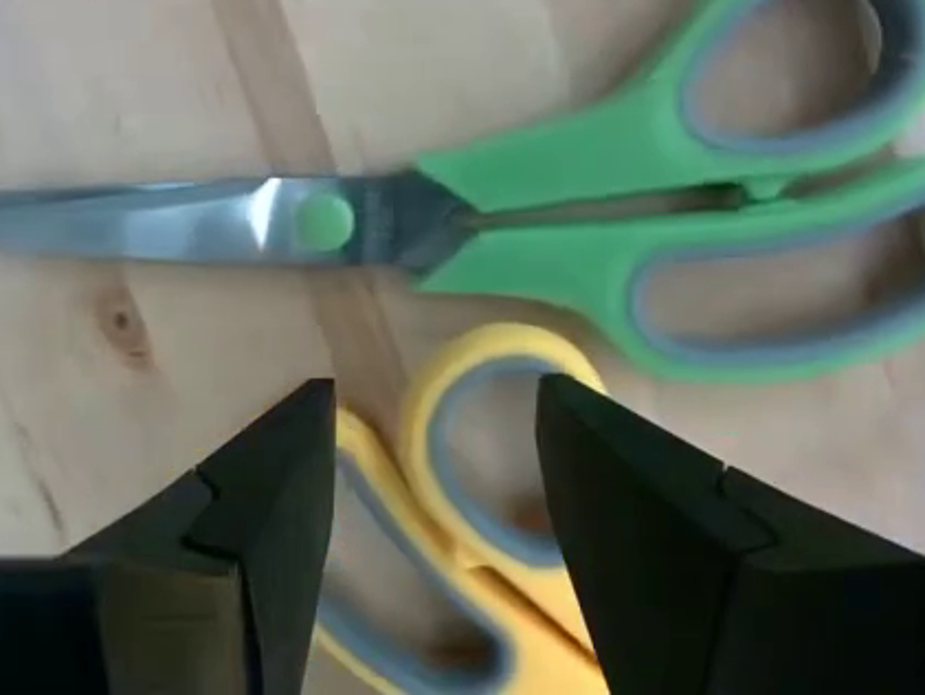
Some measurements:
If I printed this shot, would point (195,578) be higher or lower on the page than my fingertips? Point (195,578) is lower in the shot.
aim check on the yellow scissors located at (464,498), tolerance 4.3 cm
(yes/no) yes
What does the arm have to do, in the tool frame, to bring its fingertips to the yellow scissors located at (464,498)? Move 0.5 cm right, 2.8 cm down and 1.7 cm forward.
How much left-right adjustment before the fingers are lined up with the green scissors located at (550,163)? Something like 1.8 cm right.
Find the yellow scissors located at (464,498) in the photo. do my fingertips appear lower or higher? In the photo, the fingertips appear higher than the yellow scissors located at (464,498).
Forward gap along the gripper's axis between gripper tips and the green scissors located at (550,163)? 2.6 cm ahead.
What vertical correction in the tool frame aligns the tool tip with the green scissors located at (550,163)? Estimate: 3.3 cm up.
